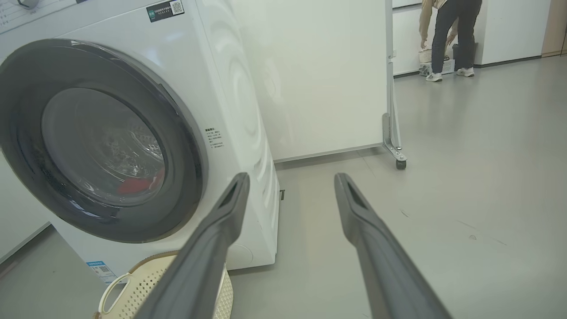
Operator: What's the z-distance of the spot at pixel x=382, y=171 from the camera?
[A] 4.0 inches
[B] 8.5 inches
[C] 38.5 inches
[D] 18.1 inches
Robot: [C] 38.5 inches
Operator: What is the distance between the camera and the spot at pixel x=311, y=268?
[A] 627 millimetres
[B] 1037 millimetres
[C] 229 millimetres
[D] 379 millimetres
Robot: [A] 627 millimetres
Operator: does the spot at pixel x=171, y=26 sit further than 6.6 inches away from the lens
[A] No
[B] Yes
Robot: [B] Yes
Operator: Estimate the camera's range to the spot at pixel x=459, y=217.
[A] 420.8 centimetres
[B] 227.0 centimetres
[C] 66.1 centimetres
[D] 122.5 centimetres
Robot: [C] 66.1 centimetres
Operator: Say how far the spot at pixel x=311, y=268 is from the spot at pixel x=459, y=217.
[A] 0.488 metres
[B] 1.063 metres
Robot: [A] 0.488 metres
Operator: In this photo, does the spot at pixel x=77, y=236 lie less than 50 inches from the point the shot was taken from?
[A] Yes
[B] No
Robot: [A] Yes
